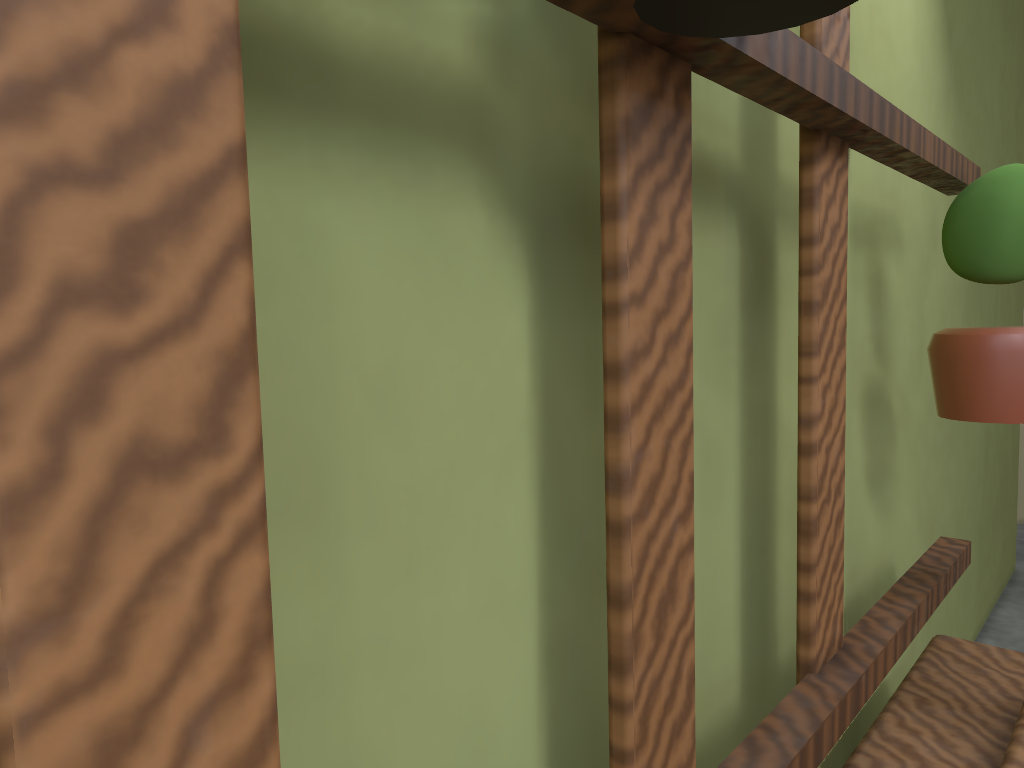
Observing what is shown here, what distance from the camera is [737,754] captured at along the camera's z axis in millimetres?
876

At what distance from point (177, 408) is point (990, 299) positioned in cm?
306.4

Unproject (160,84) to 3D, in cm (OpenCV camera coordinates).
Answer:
(-16.2, -13.8, 34.9)

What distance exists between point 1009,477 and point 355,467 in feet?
11.476

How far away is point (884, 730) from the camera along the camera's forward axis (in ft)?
4.074

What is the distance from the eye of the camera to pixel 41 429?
0.317 metres

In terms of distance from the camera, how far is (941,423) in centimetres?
220.4

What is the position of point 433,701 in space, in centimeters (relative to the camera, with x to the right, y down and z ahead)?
(-7.0, 28.5, 67.7)

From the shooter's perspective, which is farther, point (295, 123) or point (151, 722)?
point (295, 123)

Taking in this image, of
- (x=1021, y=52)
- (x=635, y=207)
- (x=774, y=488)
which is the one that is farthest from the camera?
(x=1021, y=52)

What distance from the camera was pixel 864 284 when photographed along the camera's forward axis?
1597 millimetres

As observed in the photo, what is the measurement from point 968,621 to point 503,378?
262.9cm

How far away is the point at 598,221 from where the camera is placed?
2.776 feet

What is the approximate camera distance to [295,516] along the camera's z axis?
562mm

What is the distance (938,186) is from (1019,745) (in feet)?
3.308

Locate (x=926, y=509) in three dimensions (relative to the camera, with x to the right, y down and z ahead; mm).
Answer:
(1152, 349, 2099)

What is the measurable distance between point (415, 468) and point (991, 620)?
3103 millimetres

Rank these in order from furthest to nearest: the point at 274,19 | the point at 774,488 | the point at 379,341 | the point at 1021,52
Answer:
1. the point at 1021,52
2. the point at 774,488
3. the point at 379,341
4. the point at 274,19

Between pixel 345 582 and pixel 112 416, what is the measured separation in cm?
30.1

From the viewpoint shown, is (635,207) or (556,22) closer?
(635,207)

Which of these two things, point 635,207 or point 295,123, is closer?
point 295,123

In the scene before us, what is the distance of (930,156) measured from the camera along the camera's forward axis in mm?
1252

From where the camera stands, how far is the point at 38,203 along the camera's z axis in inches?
12.31
